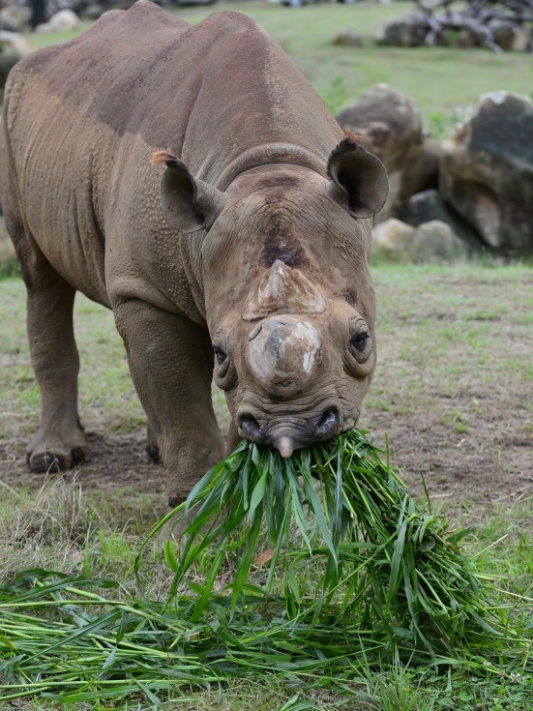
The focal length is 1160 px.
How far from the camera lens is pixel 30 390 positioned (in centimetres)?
748

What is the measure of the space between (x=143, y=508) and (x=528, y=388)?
8.76 ft

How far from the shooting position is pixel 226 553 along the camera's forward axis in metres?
4.40

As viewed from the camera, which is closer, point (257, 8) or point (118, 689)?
point (118, 689)

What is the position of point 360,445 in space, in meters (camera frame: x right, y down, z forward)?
(0.30, 0.29, 3.77)

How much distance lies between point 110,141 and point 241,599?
224 centimetres

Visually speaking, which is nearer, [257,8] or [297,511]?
[297,511]

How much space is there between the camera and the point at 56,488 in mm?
5004

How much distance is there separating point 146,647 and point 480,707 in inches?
40.0

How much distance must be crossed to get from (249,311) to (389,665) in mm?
1139

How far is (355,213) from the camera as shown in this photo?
389cm

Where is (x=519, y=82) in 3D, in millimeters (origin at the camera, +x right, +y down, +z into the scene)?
(4065, -4376, 18638)

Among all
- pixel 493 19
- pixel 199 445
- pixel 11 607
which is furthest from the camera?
pixel 493 19

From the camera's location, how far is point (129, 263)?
4653 mm

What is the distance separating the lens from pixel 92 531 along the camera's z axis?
15.8 feet

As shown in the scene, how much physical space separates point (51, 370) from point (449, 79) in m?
14.4

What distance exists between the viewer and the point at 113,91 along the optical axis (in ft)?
17.1

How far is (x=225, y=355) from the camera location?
11.9 feet

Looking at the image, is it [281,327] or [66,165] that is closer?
[281,327]

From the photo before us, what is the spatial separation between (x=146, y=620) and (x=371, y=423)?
2843mm

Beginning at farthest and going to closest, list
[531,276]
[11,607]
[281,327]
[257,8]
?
1. [257,8]
2. [531,276]
3. [11,607]
4. [281,327]

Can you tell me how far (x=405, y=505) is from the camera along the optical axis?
3.70m

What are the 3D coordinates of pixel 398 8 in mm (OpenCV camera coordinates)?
(3201, -8449, 28250)
